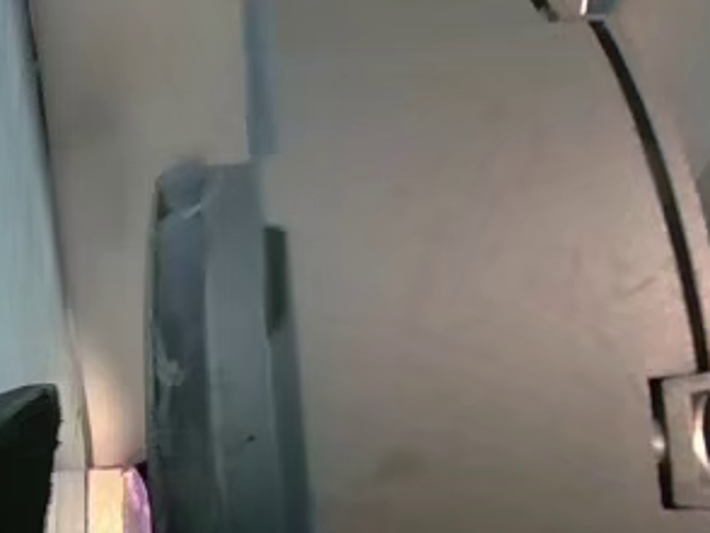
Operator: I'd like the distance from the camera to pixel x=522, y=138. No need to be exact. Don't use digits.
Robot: Eight centimetres.
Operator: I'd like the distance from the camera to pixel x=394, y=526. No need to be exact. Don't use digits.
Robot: Seven centimetres.
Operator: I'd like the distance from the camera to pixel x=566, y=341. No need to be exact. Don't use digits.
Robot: Eight centimetres.
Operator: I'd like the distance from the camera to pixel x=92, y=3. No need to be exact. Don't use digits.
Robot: Seventy-four centimetres.
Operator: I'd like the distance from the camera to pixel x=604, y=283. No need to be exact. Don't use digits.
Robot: Eight centimetres.
